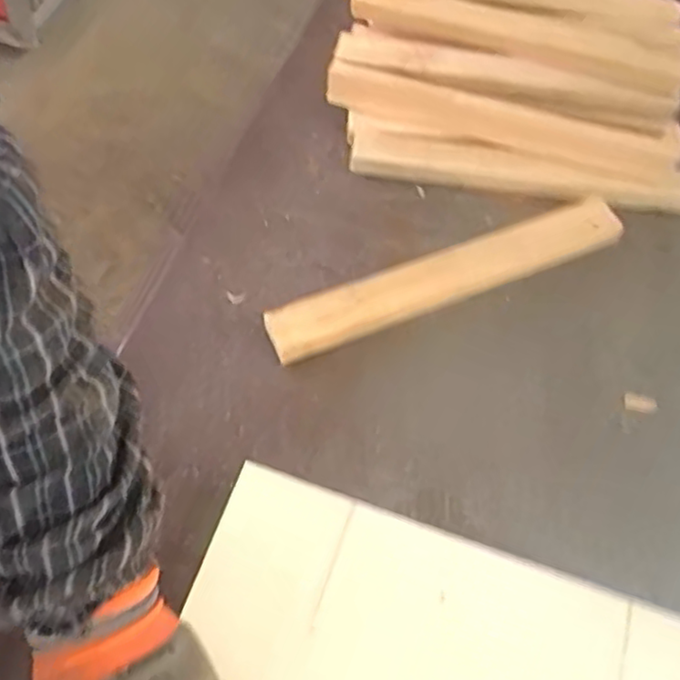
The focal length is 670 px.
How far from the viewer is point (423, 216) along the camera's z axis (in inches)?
24.72

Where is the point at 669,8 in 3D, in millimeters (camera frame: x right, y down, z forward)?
(350, -352, 716)

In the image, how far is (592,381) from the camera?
549mm

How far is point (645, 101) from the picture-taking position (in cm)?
64.2

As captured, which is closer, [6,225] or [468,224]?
[6,225]

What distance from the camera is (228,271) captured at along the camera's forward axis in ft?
1.937

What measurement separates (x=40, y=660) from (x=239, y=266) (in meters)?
0.334

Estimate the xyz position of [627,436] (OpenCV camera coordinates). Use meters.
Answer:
(0.227, 0.076, 0.532)

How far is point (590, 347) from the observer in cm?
56.3

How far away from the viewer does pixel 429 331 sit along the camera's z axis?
1.872 ft

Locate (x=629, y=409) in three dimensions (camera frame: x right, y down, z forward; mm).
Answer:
(233, 56, 542)

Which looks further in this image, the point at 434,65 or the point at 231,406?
the point at 434,65

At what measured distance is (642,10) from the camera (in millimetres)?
698

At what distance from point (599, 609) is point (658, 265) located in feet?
1.083

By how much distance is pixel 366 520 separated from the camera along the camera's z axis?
465 millimetres

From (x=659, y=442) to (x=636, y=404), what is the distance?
0.111 feet

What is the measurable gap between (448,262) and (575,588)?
0.886 ft

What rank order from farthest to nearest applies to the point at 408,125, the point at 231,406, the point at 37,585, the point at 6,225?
the point at 408,125 → the point at 231,406 → the point at 37,585 → the point at 6,225

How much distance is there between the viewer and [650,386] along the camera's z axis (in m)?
0.553

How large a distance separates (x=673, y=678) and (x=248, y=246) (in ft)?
1.475

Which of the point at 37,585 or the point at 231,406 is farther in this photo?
the point at 231,406

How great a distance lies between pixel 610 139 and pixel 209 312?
39.8cm

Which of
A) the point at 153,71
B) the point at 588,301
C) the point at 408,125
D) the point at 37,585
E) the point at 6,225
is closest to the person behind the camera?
the point at 6,225
